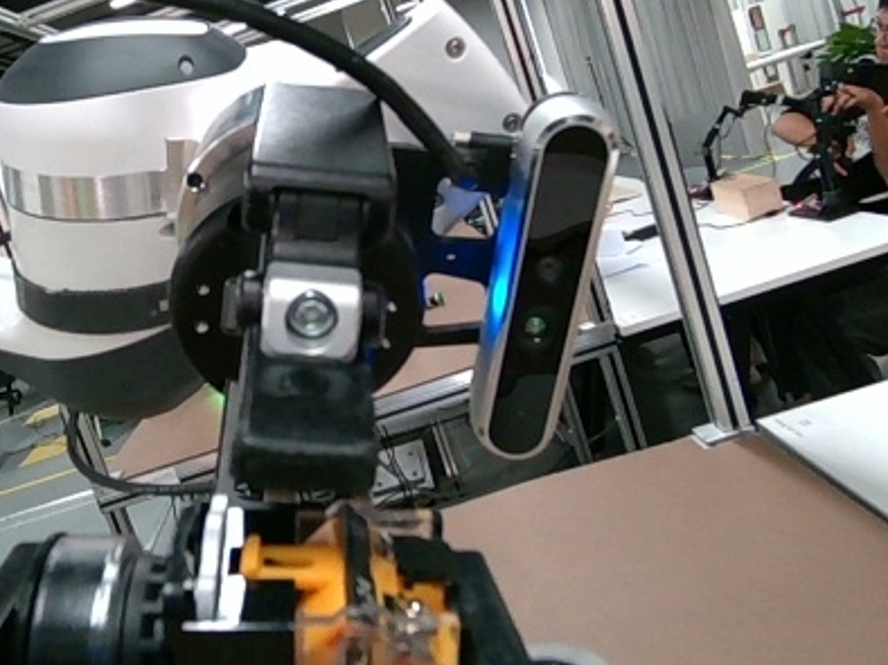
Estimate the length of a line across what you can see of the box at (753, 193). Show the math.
Actual size ≈ 19.0 cm
Endpoints: (714, 204), (777, 188)
Size in pixels = √((777 − 714)² + (204 − 188)²) = 65 px
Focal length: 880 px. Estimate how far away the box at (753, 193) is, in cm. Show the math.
Depth = focal length × actual size ÷ size in pixels = 880 × 19.0 ÷ 65 = 257.2 cm
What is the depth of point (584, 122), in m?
0.22
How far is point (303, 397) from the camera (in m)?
0.15
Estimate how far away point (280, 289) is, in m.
0.16
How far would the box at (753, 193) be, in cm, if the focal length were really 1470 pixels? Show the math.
Depth = focal length × actual size ÷ size in pixels = 1470 × 19.0 ÷ 65 = 429.7 cm
